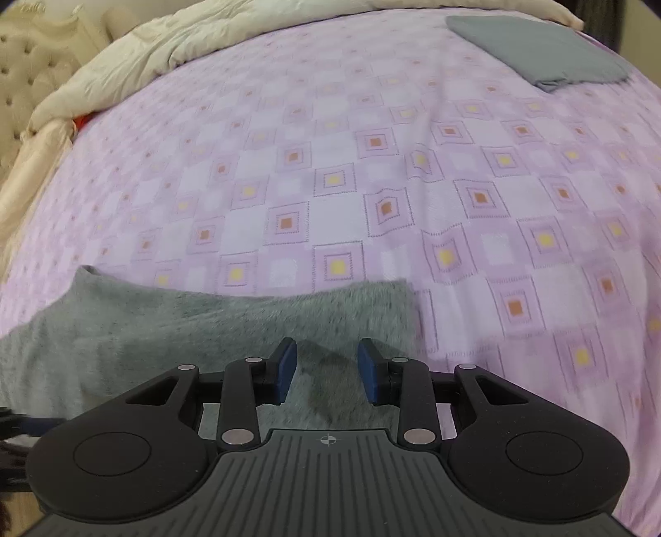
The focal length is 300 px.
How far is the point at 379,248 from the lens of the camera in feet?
0.673

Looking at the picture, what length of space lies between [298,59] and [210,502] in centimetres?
52.9

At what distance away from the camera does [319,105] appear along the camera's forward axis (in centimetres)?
31.0

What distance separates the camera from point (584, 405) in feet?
0.407

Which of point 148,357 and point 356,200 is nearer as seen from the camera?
point 148,357

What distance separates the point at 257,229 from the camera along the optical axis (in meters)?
0.239

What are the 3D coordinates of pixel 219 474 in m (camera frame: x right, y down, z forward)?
(-0.020, 0.035, 0.046)

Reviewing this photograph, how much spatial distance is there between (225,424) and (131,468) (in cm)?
2.4

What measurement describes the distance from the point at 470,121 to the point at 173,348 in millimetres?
306

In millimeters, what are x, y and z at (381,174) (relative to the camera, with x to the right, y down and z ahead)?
(41, -84, 237)

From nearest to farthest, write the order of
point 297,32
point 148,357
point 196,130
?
point 148,357
point 196,130
point 297,32

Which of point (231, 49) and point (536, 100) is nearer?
point (536, 100)

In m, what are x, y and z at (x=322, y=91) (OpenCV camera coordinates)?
(-0.008, -0.227, 0.326)

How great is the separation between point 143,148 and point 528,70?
0.554 metres

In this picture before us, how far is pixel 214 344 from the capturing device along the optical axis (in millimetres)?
157

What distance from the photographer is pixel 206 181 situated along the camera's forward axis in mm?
288

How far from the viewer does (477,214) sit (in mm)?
199

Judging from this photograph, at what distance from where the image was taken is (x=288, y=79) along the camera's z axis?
14.45 inches

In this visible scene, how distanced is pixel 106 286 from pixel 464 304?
0.897ft

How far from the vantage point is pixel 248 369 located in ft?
0.296

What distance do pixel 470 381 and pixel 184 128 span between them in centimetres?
45.7

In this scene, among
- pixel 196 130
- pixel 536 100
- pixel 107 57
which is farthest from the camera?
pixel 107 57

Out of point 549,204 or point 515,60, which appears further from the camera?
point 515,60
